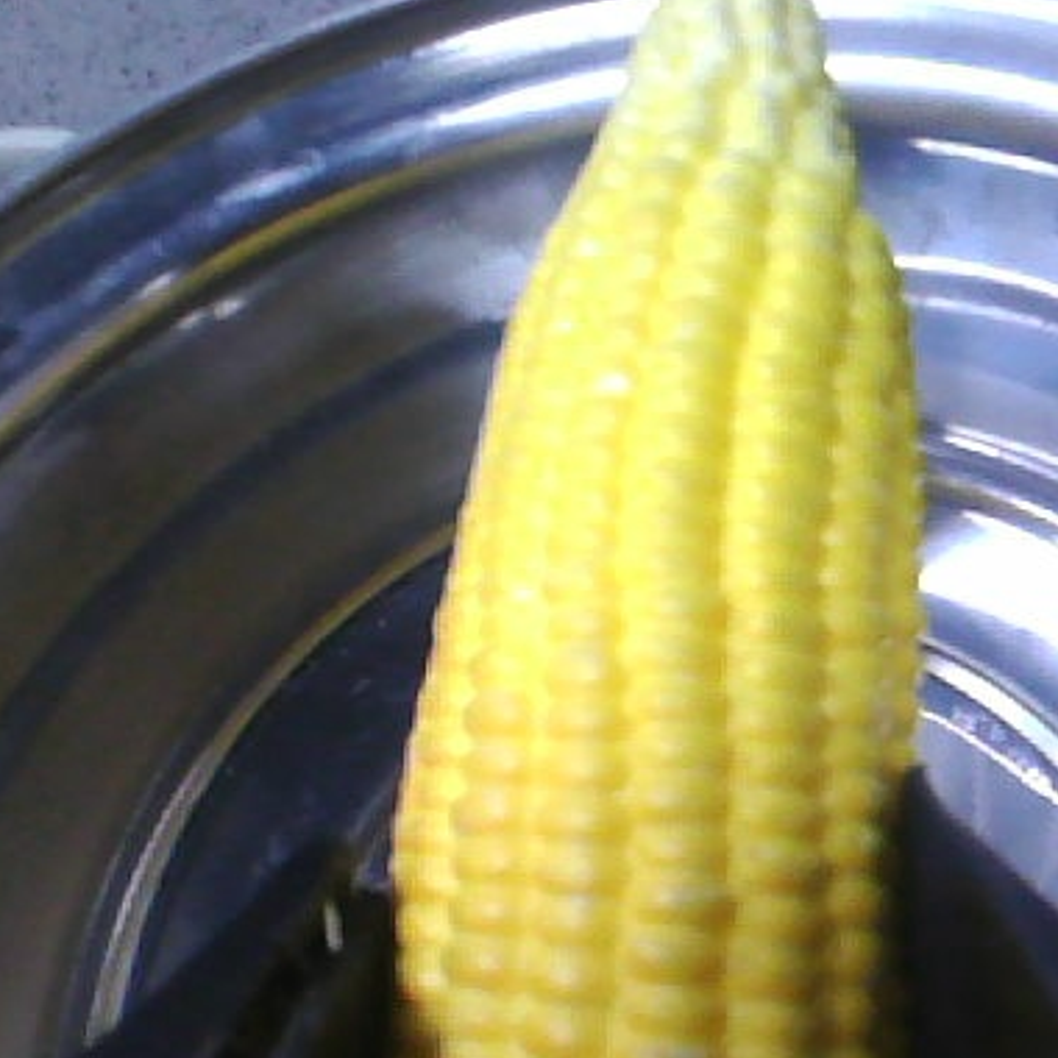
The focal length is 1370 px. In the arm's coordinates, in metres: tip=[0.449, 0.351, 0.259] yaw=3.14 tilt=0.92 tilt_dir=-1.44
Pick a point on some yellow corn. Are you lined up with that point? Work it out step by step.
Yellow corn: at (672, 677)
Spot straight below the gripper: (642, 934)
Gap right in the image: about 0.008 m
Gap up in the image: about 0.012 m
Image right, in the arm's axes = (cos(yaw), sin(yaw)) = (cos(3.14), sin(3.14)) = (-1.000, 0.002)
Image up, in the arm's axes = (-sin(yaw), cos(yaw)) = (-0.002, -1.000)
Move = gap right * image right + gap up * image up = 0.008 * (-1.000, 0.002) + 0.012 * (-0.002, -1.000) = (-0.008, -0.012) m
New position = tip + move = (0.449, 0.351) + (-0.008, -0.012) = (0.441, 0.339) m
Distance to move = sqrt((-0.008)^2 + (-0.012)^2) = 0.014 m
Lined up (within 0.02 m)? 0.014 < 0.02, so yes
